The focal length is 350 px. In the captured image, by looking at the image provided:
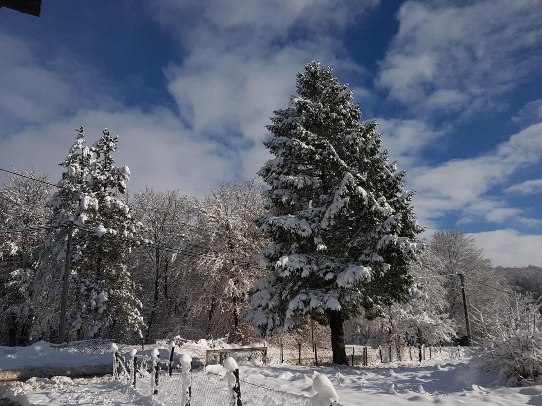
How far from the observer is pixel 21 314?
22578 mm

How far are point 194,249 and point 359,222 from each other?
13.5m

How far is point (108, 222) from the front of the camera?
2114 cm

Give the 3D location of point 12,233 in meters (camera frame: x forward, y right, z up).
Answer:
(25.36, -18.61, -2.23)

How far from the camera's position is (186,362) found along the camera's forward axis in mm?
6523

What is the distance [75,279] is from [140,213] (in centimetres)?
1174

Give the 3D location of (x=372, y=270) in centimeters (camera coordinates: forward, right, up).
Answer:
(1274, 369, -245)

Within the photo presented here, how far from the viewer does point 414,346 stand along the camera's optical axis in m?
25.3

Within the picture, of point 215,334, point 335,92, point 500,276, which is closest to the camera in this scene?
point 335,92

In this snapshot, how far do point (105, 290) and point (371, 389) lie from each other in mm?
16823

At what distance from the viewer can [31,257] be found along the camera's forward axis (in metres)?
22.4

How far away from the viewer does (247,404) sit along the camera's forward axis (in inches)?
255

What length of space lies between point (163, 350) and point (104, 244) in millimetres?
8708

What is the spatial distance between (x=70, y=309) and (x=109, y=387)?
1160cm

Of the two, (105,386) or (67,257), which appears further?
(67,257)

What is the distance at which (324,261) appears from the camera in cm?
1329

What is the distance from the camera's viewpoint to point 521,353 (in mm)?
7047

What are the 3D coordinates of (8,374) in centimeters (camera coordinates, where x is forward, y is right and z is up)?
(1195, -890, -584)

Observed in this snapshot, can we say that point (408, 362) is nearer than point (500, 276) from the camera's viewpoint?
Yes

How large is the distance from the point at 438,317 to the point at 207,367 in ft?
64.4

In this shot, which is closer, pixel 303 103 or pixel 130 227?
pixel 303 103

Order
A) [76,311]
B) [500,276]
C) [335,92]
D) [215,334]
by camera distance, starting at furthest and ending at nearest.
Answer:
1. [500,276]
2. [215,334]
3. [76,311]
4. [335,92]

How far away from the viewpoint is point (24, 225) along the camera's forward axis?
25594 mm
